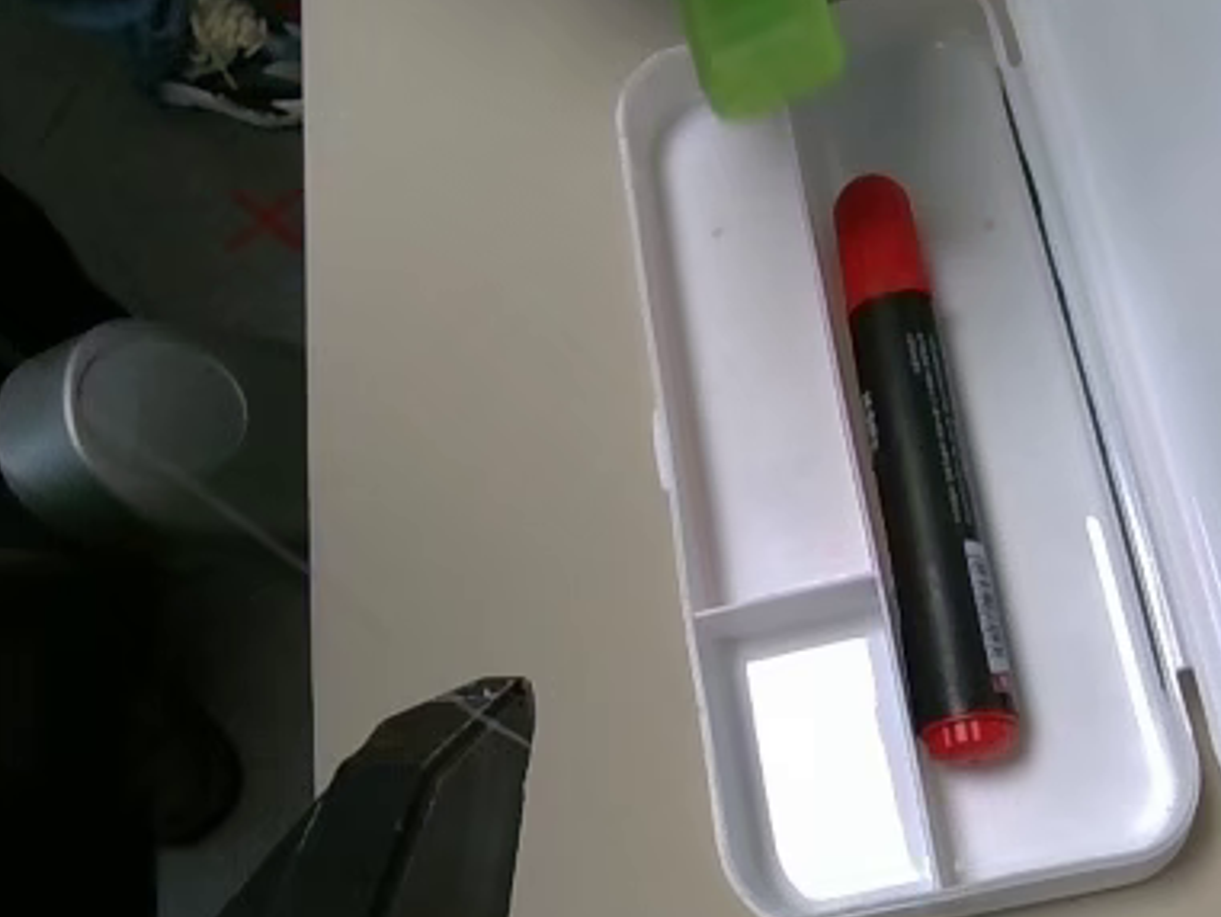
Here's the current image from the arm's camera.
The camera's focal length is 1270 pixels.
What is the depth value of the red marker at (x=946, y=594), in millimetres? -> 231 mm.
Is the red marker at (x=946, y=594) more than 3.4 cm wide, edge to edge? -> No.
